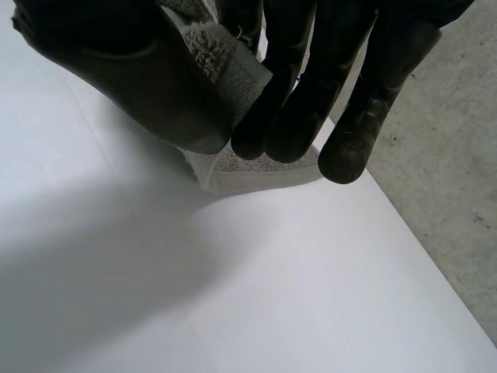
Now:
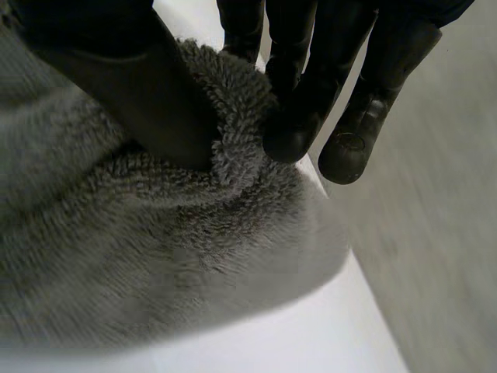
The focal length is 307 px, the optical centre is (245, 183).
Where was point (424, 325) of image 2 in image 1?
[433, 199]
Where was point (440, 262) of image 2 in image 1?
[439, 132]
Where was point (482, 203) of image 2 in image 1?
[474, 58]
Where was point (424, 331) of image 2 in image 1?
[433, 205]
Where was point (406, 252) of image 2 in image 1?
[404, 133]
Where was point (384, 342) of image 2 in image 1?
[395, 223]
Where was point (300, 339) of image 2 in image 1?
[297, 207]
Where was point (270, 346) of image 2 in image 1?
[262, 207]
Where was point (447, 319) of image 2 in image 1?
[454, 187]
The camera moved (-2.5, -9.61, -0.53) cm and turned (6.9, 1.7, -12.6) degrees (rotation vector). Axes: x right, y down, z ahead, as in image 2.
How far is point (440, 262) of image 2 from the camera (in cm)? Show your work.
Same point in image 1: (439, 132)
Lens distortion: small
Corrected for the turn = (439, 132) rotated by (-6.9, -1.7, 12.6) degrees = (428, 211)
Shift in y = 211 - 262 = -51 px
Pixels from centre = 211 - 183 = 28 px
Depth = (focal length * move down - pixels from centre * move ahead) / shift = (307 * (-9.61) - 28 * (-0.53)) / (-51) = (-2950.27 - (-14.84)) / (-51) = -2935.43 / (-51) = 57.6 cm
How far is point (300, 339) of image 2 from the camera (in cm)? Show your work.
Same point in image 1: (297, 207)
Lens distortion: small
Corrected for the turn = (297, 207) rotated by (-6.9, -1.7, 12.6) degrees = (278, 254)
Shift in y = 254 - 339 = -85 px
Pixels from centre = 254 - 183 = 71 px
Depth = (focal length * move down - pixels from centre * move ahead) / shift = (307 * (-9.61) - 71 * (-0.53)) / (-85) = (-2950.27 - (-37.63)) / (-85) = -2912.64 / (-85) = 34.3 cm
